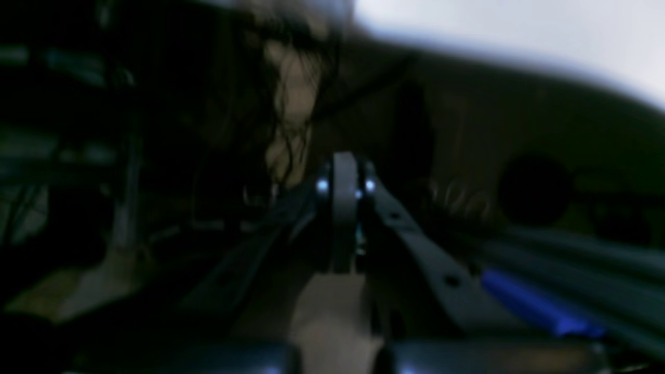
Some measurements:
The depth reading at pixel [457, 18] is 16.3 centimetres.
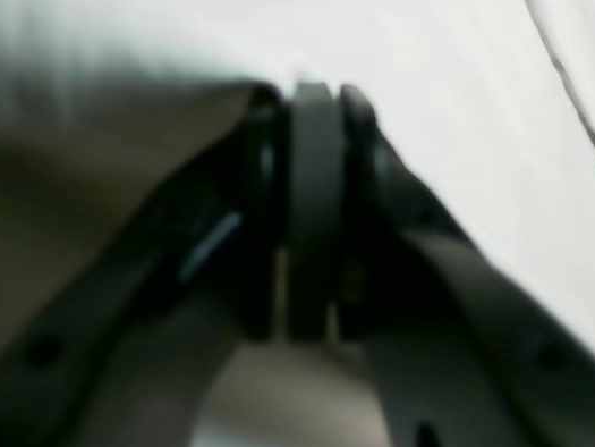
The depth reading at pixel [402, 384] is 8.9 centimetres.
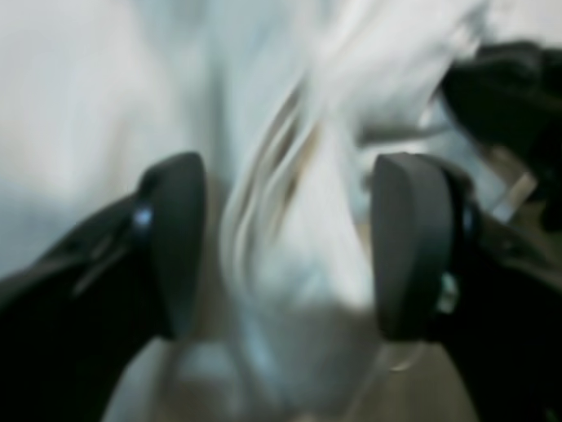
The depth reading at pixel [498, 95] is 17.3 centimetres.
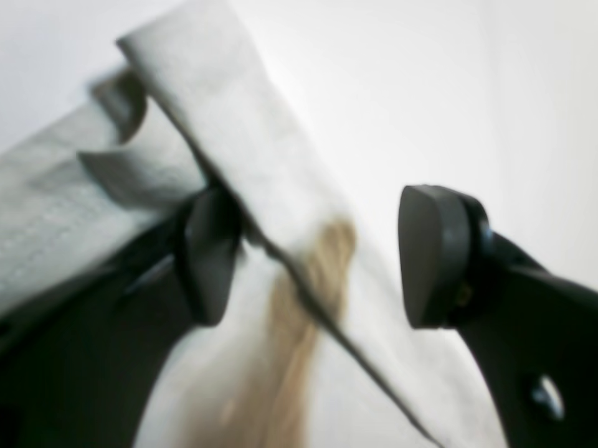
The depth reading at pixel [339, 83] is 14.6 centimetres.
